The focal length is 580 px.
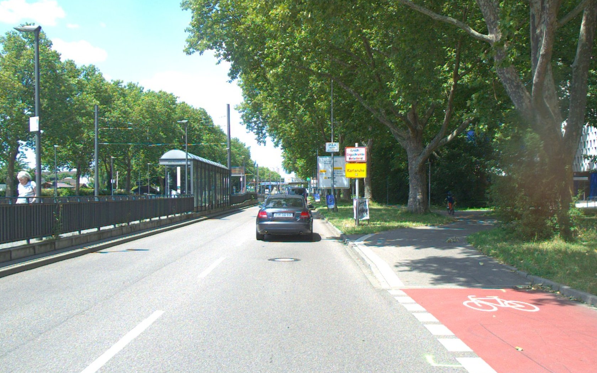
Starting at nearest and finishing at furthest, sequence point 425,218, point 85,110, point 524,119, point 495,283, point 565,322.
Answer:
point 565,322
point 495,283
point 524,119
point 425,218
point 85,110

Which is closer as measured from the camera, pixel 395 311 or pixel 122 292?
pixel 395 311

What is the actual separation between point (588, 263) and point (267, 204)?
31.5ft

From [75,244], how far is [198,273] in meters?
4.85

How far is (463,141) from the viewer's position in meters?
57.2

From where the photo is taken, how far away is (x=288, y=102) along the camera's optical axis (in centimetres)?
5728

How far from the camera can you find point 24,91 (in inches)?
2229

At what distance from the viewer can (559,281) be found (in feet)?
30.6

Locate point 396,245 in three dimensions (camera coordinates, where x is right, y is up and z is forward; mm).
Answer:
(2665, -1521, 15610)

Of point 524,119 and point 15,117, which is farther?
point 15,117

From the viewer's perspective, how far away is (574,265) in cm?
1047

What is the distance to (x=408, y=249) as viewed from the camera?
1458cm

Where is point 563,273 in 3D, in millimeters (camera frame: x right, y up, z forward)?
(4614, -1440, 9976)

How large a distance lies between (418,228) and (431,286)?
13653 mm

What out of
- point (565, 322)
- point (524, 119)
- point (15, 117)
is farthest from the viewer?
point (15, 117)

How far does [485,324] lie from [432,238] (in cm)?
1107

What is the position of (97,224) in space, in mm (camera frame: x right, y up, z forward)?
(-5636, -1013, 16162)

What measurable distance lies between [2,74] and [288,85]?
27083 mm

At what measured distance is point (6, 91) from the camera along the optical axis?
55.7 meters

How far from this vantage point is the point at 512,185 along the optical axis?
14.9 m

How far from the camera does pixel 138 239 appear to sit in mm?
17940

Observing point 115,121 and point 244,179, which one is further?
point 115,121

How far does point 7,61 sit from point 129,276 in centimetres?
5648
